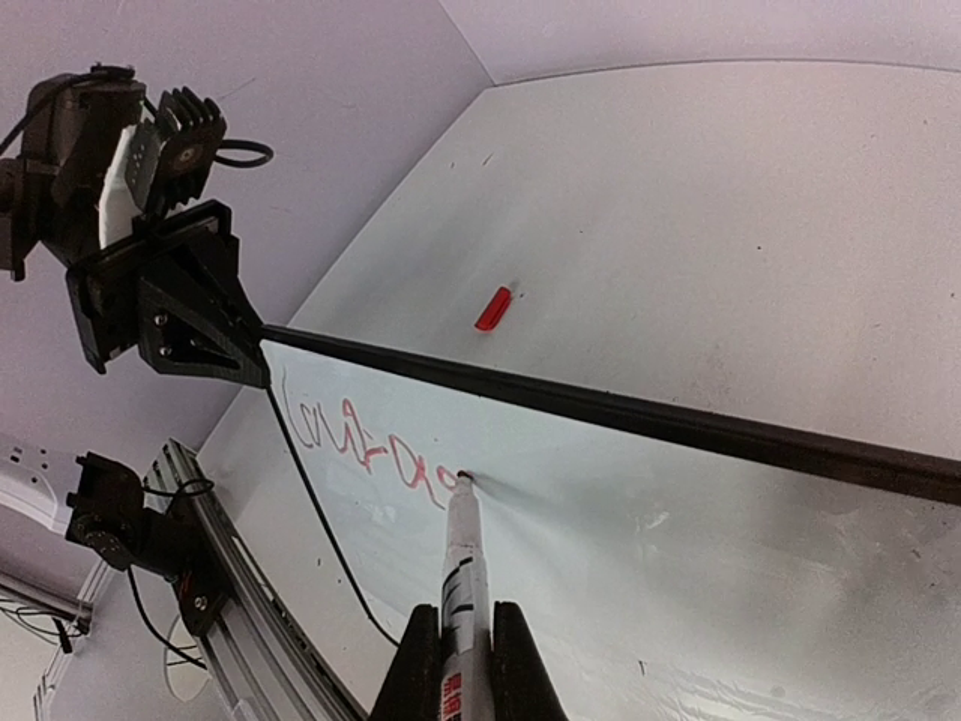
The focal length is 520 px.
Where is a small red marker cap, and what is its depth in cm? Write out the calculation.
Pixel: (502, 299)
Endpoints: (481, 331), (508, 290)
Size in pixels = sqrt((508 - 481)^2 + (331 - 290)^2) = 49 px
Actual size ≈ 4.4 cm
Distance from the camera = focal length * actual size / size in pixels = 520 * 4.4 / 49 = 46.7 cm
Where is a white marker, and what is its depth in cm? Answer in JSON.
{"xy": [466, 615], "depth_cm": 9.2}
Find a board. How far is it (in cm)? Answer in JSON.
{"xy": [688, 582], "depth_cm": 10.2}
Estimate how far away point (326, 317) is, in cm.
60.7
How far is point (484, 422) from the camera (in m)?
0.126
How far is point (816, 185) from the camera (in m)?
0.325
